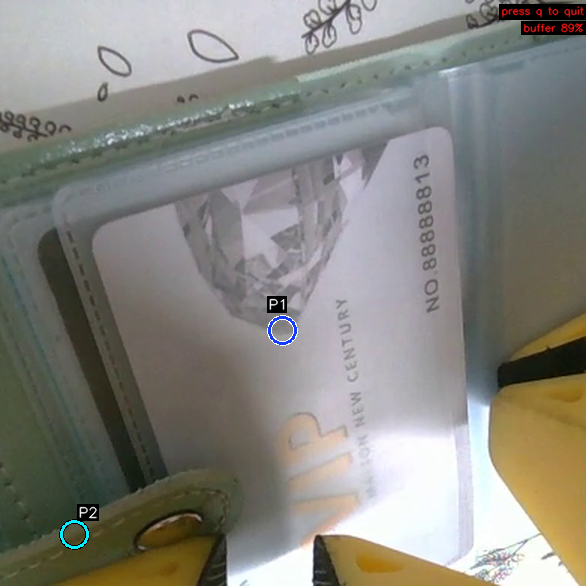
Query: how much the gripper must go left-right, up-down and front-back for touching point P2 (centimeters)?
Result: 2.6 centimeters left, then 1.6 centimeters up, then 1.1 centimeters back.
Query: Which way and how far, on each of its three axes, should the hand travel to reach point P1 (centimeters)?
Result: 0.2 centimeters right, then 3.7 centimeters up, then 0.8 centimeters forward.
